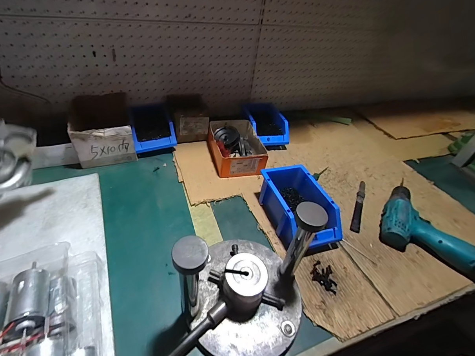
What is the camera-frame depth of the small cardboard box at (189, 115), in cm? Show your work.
Edge pixels: (186, 94), (186, 142)
Physical size parallel to the image plane ~ 15.2 cm
Size in pixels = 142 - 94 = 48 px
Focal length ~ 240 px
Depth = focal length * physical size / size in pixels = 240 * 15.2 / 48 = 76.0 cm
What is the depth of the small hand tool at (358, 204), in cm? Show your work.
Edge pixels: (362, 181), (354, 232)
Physical size parallel to the image plane ~ 12.8 cm
Size in pixels = sqrt((362 - 354)**2 + (232 - 181)**2) = 52 px
Depth = focal length * physical size / size in pixels = 240 * 12.8 / 52 = 59.1 cm
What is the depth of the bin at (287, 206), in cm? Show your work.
Edge pixels: (276, 167), (322, 251)
Physical size parallel to the image plane ~ 20.6 cm
Size in pixels = sqrt((322 - 276)**2 + (251 - 167)**2) = 96 px
Depth = focal length * physical size / size in pixels = 240 * 20.6 / 96 = 51.5 cm
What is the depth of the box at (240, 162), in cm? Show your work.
Edge pixels: (208, 148), (265, 148)
Physical size parallel to the image plane ~ 16.1 cm
Size in pixels = 265 - 208 = 57 px
Depth = focal length * physical size / size in pixels = 240 * 16.1 / 57 = 67.8 cm
